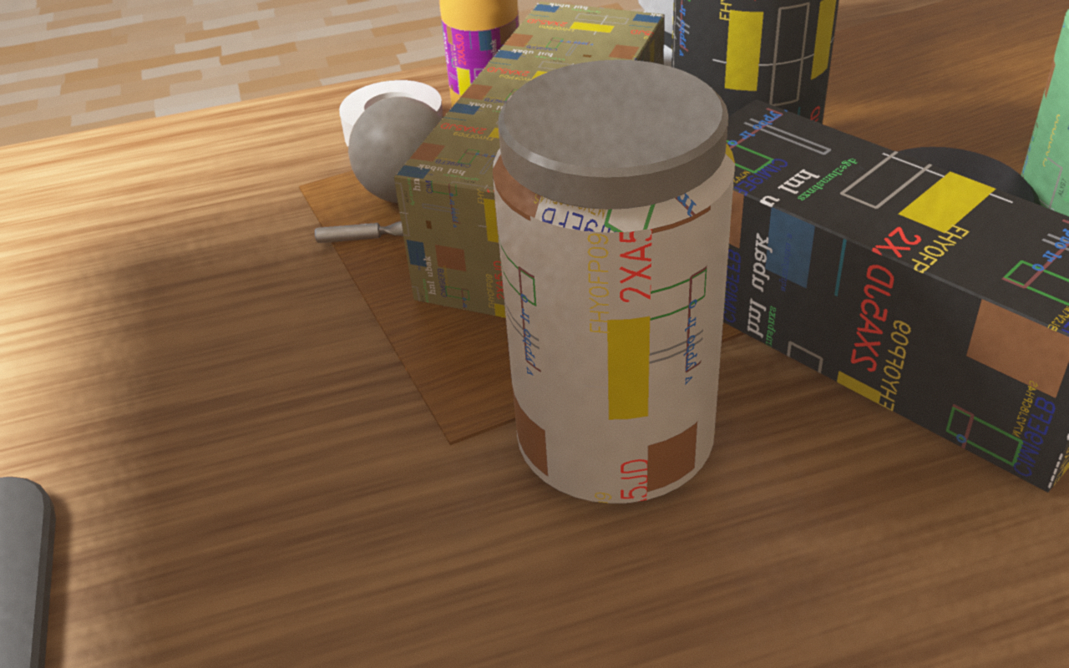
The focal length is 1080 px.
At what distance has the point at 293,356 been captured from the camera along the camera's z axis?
50.7 centimetres

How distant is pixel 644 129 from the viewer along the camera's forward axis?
34.2 cm

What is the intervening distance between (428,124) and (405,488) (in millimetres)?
211

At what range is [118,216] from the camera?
1.988ft

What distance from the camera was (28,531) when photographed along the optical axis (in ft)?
1.381

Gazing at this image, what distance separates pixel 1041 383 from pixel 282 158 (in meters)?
0.436

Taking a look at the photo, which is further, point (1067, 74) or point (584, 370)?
point (1067, 74)

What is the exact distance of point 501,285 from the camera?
503 mm

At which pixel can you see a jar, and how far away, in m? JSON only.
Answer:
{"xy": [614, 273], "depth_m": 0.345}

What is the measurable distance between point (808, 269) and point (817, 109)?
0.130 metres

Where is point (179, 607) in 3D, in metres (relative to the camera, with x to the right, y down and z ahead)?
(-0.132, 0.102, 0.402)

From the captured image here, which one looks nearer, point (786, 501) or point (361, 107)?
point (786, 501)

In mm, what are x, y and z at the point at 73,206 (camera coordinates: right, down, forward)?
(-262, -73, 616)

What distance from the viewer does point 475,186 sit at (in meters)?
0.473

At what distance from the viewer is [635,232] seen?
0.335m

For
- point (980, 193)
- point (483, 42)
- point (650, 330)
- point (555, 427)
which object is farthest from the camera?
point (483, 42)

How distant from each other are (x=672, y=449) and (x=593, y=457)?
30 mm

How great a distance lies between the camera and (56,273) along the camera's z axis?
0.568 m
